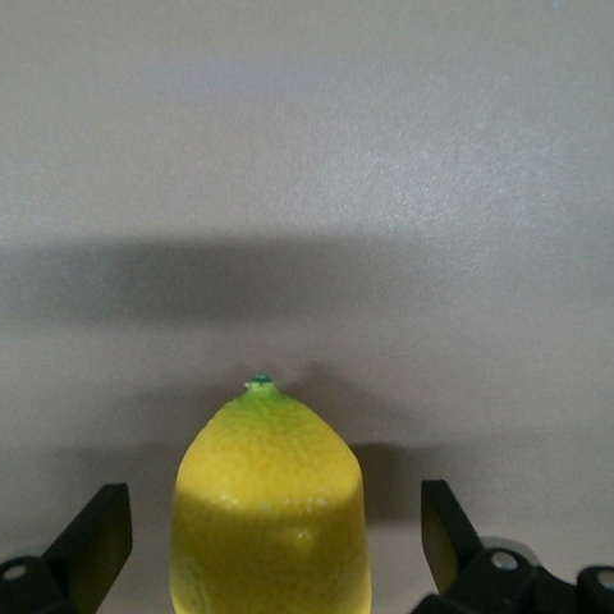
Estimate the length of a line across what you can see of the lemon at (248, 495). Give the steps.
Physical size ~ 5.3 cm
Opposite edges: (174, 495), (362, 495)
Size in the image = 362 - 174 = 188 px
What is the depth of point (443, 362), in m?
0.169
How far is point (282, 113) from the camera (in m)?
0.159
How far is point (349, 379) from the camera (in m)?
0.171
